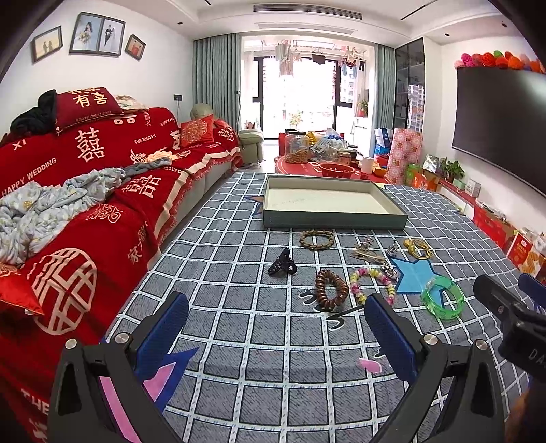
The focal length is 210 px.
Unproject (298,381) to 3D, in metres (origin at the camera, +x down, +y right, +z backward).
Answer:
(0.131, 0.020, -0.153)

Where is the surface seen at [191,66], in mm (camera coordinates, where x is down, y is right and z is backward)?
(-2784, -1399, -2476)

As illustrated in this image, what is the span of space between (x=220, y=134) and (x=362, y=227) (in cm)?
214.1

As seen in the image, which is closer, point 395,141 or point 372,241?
point 372,241

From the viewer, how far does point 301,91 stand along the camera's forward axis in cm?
384.9

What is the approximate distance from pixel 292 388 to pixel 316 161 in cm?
139.2

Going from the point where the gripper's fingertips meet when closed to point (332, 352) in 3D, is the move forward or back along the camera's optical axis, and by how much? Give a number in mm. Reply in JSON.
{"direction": "forward", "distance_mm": 47}

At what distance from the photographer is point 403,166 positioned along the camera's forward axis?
2.30 m

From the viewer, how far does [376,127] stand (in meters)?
2.95

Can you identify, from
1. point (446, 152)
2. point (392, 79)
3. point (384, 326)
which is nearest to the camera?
point (384, 326)

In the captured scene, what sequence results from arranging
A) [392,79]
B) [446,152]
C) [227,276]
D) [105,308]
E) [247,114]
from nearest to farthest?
[227,276] → [105,308] → [446,152] → [392,79] → [247,114]

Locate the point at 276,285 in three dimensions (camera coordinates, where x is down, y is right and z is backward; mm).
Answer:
(66, 1, -260)

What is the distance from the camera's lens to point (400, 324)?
72 mm

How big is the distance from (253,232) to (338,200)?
0.23 meters

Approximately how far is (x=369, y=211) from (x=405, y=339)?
42.4 cm

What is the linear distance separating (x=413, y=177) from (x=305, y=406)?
2.80 meters

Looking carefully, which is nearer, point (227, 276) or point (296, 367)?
point (296, 367)

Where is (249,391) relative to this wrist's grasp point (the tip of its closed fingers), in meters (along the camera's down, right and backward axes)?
(0.103, -0.022, -0.013)

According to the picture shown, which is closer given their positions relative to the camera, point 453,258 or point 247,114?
point 453,258

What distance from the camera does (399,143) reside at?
7.262 ft

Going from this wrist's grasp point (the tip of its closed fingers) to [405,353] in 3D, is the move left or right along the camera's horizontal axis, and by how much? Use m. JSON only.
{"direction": "right", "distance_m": 0.050}

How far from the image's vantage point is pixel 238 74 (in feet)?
8.75

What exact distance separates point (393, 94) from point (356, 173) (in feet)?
9.22

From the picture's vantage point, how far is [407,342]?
0.06 meters

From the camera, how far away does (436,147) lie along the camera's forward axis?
6.839ft

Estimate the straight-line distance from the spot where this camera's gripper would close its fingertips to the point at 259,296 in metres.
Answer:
0.12

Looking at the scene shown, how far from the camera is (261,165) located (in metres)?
2.97
